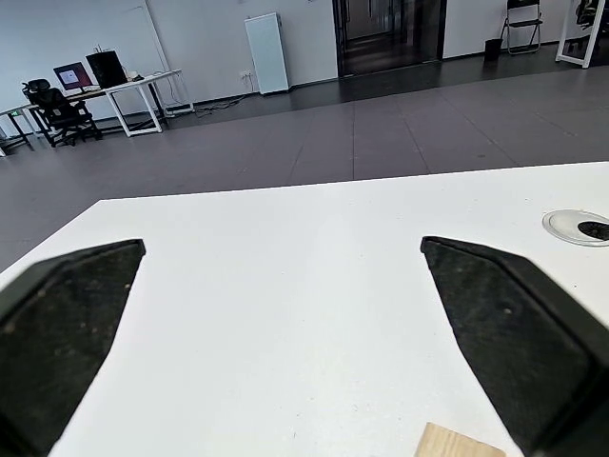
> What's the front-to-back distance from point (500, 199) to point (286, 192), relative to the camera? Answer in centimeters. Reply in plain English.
I'd say 14.3cm.
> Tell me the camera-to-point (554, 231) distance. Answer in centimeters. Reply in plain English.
Approximately 29.0cm.
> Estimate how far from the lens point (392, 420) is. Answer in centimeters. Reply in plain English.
Roughly 17.9cm from the viewpoint.
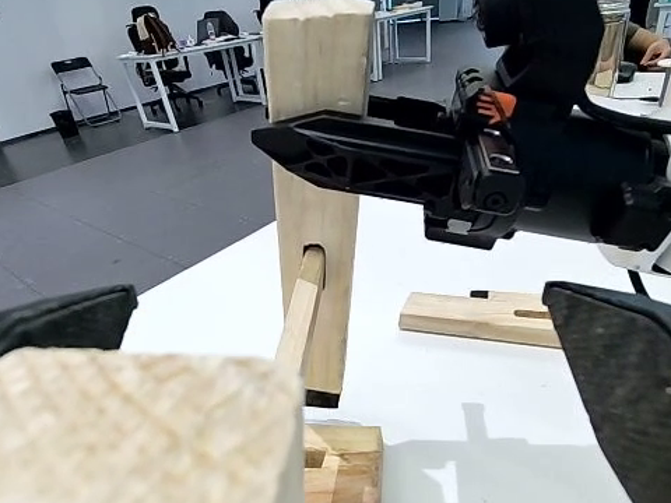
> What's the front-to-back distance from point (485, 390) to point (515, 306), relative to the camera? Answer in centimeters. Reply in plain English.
I'd say 7.0cm.
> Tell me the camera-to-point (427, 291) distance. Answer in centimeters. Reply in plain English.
Approximately 45.6cm.
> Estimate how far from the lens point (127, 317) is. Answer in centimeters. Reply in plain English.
Roughly 9.4cm from the viewpoint.
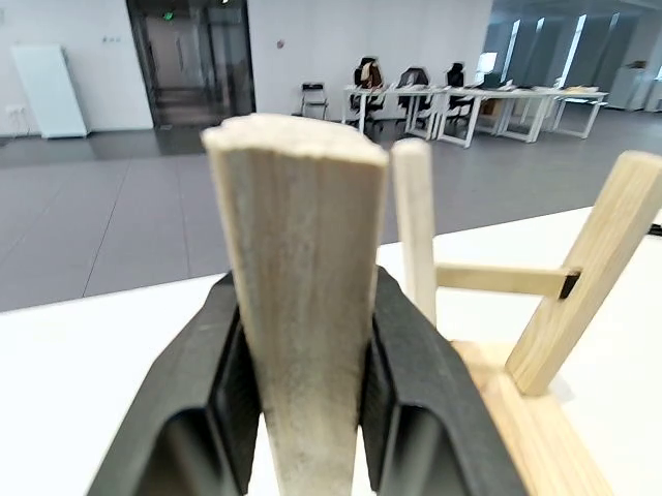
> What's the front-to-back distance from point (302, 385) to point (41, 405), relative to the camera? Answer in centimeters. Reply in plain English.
I'd say 22.5cm.
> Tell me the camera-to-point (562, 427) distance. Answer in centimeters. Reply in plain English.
Approximately 25.7cm.
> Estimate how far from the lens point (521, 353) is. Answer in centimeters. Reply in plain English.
Roughly 28.9cm from the viewpoint.
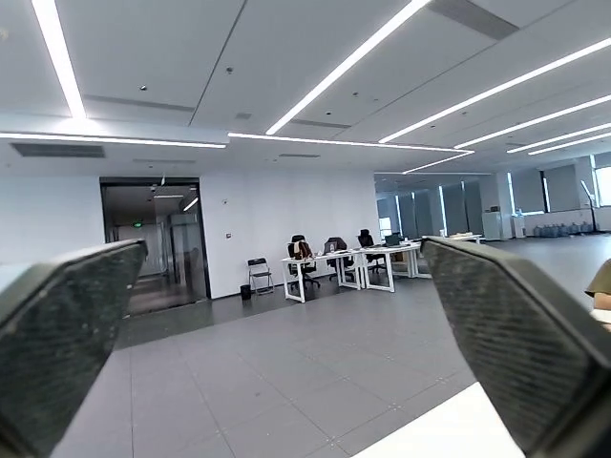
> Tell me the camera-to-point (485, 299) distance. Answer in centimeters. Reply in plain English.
Approximately 6.5cm.
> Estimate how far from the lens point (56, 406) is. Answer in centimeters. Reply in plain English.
Roughly 5.6cm from the viewpoint.
